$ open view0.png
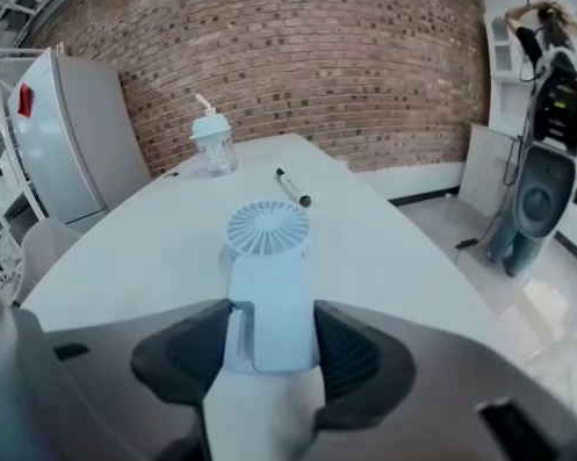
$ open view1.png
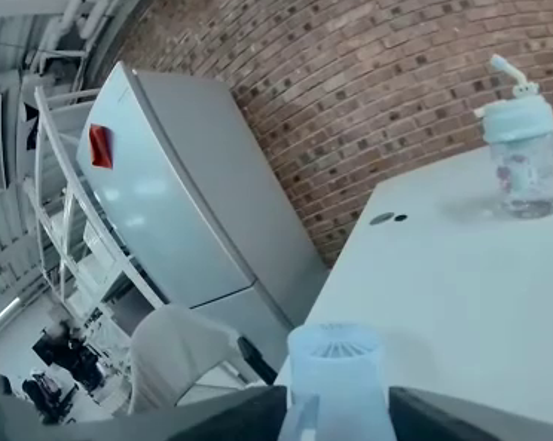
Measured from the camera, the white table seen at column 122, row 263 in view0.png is 19.3 cm away.
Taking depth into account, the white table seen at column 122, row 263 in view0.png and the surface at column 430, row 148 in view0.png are 209.9 cm apart.
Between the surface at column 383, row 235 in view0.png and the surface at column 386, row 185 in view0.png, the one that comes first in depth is the surface at column 383, row 235 in view0.png.
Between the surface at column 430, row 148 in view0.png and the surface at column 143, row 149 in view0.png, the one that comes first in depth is the surface at column 143, row 149 in view0.png.
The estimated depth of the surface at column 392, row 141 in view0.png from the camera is 125.6 cm.
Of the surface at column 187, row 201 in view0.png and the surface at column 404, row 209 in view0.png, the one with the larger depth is the surface at column 404, row 209 in view0.png.
